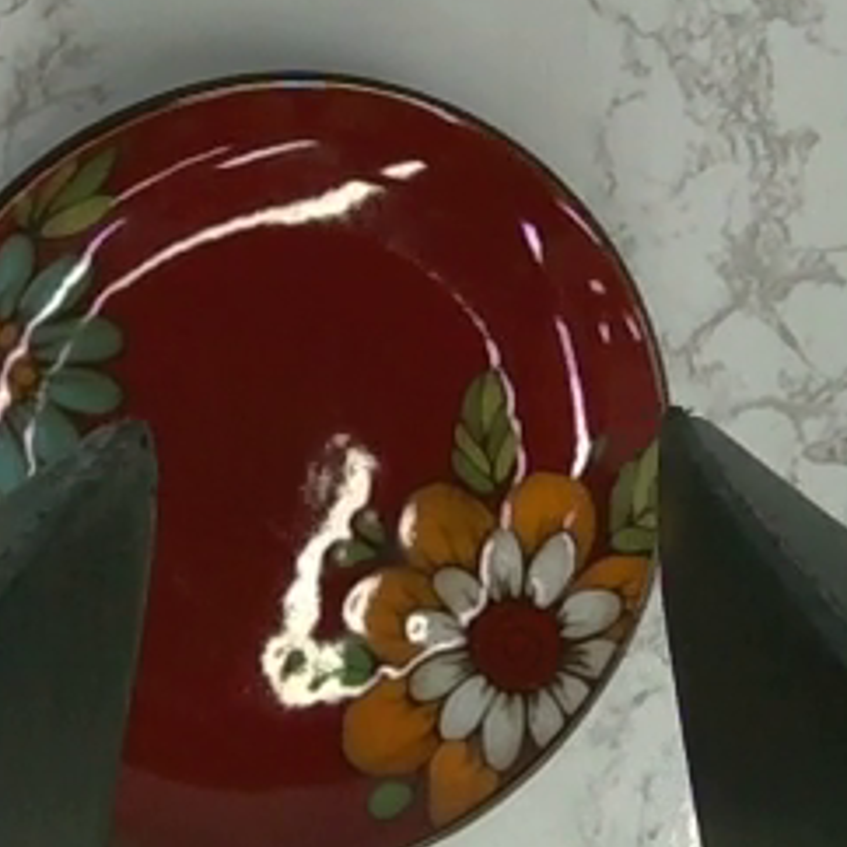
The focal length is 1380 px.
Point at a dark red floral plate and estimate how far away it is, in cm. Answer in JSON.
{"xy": [271, 456], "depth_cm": 27.6}
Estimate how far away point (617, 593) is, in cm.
29.1
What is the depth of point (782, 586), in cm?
9.7
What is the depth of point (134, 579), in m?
0.139
